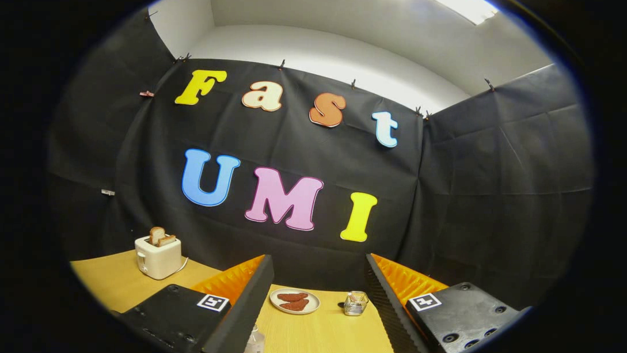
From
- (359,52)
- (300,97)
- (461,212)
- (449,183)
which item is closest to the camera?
(461,212)

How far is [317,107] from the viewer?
3.367 feet

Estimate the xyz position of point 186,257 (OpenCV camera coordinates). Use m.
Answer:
(-0.691, 0.488, 0.753)

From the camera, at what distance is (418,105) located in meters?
1.276

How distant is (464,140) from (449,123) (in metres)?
0.207

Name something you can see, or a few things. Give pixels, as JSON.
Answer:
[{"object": "table", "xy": [318, 345]}, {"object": "bottle", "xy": [254, 342]}]

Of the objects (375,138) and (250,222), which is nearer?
(250,222)

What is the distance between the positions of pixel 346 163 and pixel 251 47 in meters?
1.484

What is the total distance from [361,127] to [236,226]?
91.2cm

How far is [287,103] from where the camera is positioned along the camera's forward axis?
994 mm

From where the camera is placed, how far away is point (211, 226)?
0.813 m

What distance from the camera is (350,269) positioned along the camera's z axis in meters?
0.874

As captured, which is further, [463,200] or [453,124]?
[453,124]

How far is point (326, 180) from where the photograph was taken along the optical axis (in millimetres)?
940

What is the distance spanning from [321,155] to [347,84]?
61.7cm

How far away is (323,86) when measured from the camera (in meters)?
1.063

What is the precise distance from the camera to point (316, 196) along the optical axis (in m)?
0.916

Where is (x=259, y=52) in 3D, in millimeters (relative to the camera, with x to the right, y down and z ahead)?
(-486, -1236, 1245)
